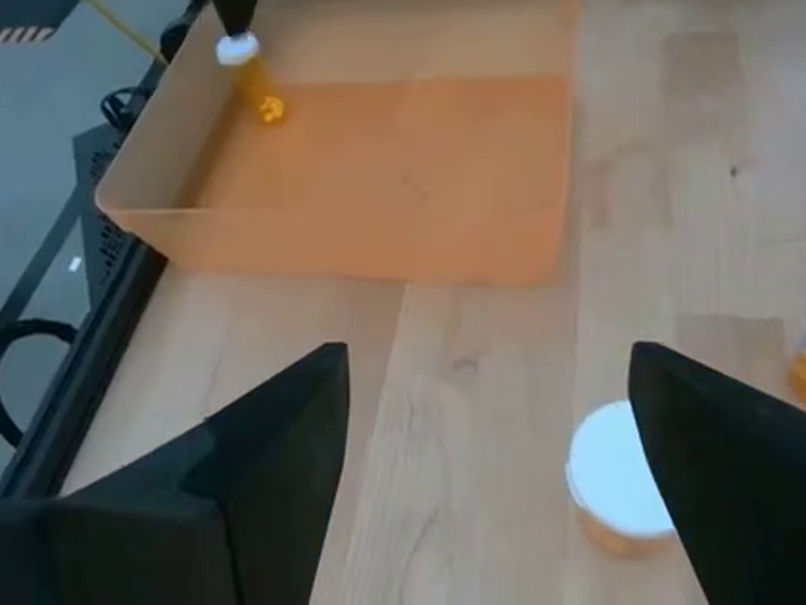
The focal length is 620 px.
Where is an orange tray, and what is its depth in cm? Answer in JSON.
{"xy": [400, 185], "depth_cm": 38.5}
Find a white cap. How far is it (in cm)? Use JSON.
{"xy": [613, 486], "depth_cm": 20.3}
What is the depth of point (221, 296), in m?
0.361
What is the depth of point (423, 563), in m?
0.262
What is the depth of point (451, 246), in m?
0.306
